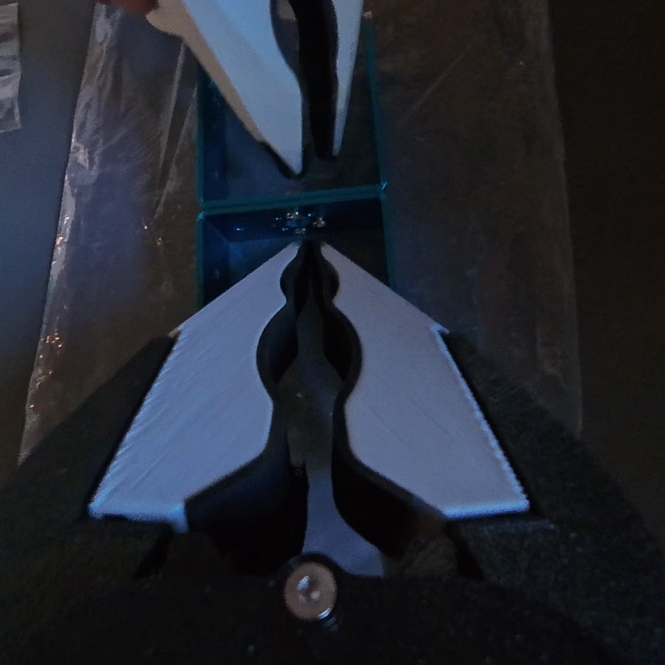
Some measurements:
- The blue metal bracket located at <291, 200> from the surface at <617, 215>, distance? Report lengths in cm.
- around 10.5 cm
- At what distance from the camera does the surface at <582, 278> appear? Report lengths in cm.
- around 14.8 cm
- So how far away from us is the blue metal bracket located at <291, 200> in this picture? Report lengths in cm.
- around 13.2 cm
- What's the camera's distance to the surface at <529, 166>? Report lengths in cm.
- around 15.3 cm
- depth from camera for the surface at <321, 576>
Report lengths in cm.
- around 5.6 cm
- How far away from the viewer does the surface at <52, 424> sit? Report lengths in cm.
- around 15.5 cm
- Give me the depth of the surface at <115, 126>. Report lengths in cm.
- around 16.7 cm
